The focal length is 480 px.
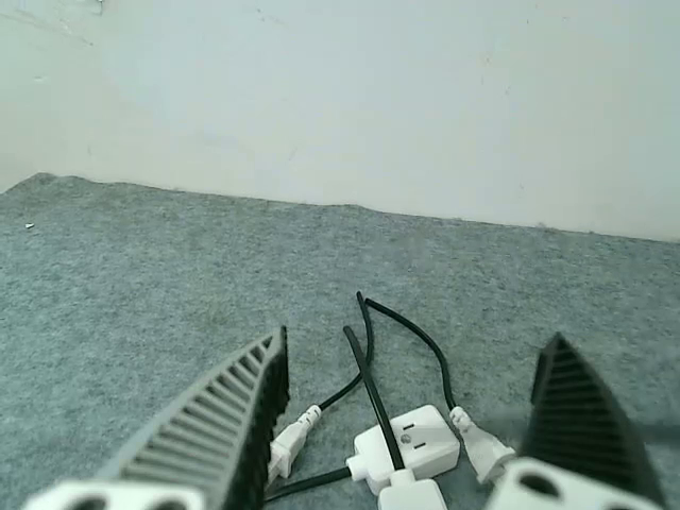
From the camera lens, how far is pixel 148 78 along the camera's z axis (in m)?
0.557

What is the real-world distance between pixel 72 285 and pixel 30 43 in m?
0.323

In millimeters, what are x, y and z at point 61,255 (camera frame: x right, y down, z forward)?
(-284, -3, 494)

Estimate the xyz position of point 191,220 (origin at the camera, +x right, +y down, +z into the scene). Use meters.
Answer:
(-0.167, -0.044, 0.552)

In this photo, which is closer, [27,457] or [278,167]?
[27,457]

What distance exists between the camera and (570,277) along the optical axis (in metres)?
0.471

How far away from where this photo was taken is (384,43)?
47.0 centimetres

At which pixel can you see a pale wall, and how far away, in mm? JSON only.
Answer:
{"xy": [426, 95], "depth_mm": 495}

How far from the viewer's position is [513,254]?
50.1 centimetres

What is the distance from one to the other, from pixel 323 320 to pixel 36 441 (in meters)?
0.225

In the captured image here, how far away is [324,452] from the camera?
30.6 cm

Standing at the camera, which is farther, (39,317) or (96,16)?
(96,16)

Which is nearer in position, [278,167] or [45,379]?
[45,379]

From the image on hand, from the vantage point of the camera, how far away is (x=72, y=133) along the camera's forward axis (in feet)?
2.047

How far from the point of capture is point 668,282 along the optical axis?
470mm

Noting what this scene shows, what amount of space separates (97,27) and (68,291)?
0.302m

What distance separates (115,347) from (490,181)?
1.359 ft

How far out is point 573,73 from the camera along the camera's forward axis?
44.8 centimetres

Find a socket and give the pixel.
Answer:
(410,446)
